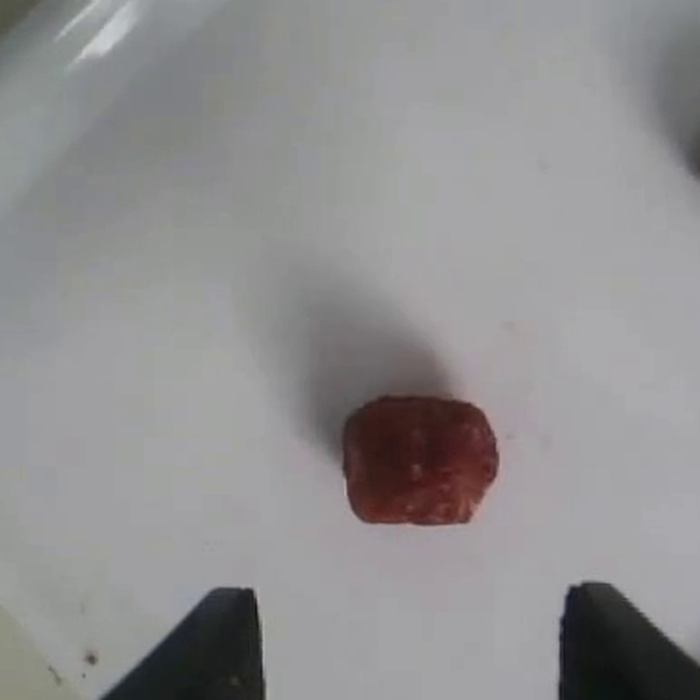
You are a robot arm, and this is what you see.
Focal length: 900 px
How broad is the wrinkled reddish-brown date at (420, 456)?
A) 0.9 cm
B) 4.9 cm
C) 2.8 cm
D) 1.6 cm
C
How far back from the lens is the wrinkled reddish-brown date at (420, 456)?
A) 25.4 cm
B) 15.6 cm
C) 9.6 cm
B
